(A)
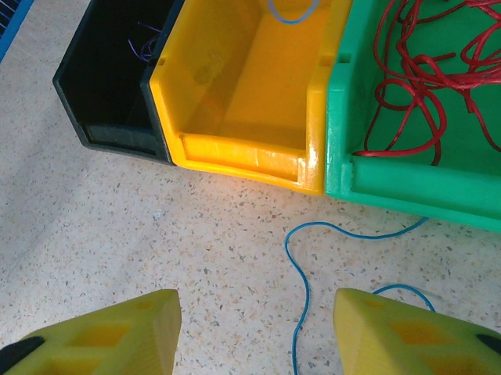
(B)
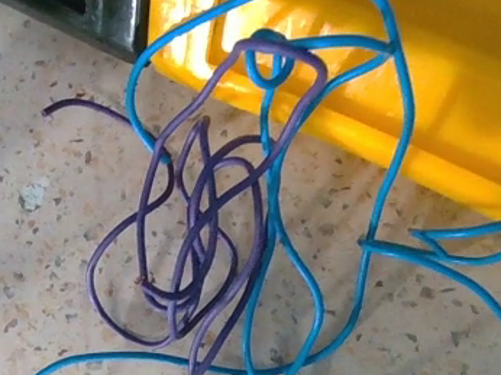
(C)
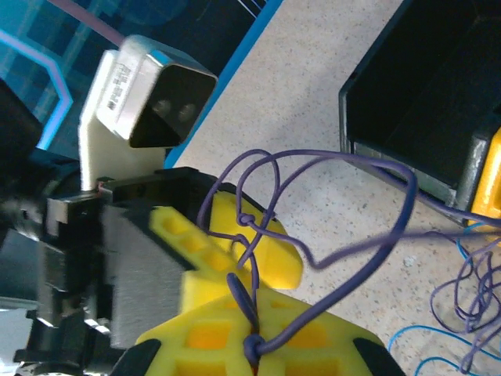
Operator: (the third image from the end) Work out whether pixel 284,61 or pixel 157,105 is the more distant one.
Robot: Pixel 284,61.
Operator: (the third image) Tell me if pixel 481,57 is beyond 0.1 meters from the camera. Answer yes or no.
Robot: Yes.
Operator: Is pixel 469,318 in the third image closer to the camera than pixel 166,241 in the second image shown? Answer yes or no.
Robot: No.
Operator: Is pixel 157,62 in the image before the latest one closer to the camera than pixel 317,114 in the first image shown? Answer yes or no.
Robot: Yes.
